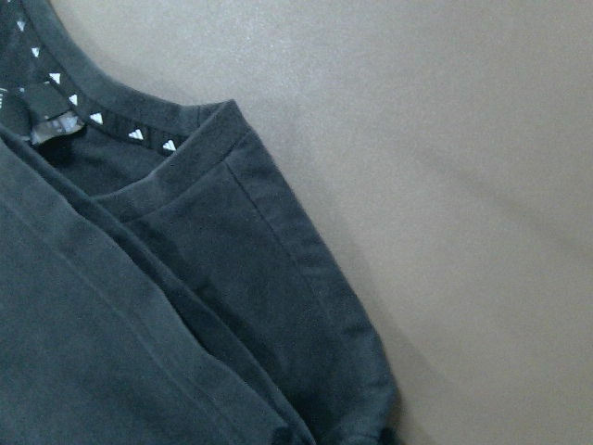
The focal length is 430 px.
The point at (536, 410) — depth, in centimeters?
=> about 14.5 cm
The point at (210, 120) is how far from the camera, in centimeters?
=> about 17.3 cm
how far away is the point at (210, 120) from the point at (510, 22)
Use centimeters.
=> about 12.3 cm
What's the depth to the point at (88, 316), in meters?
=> about 0.179 m
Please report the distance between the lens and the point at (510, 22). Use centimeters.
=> about 16.6 cm
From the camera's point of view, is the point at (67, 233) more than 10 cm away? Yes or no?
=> yes
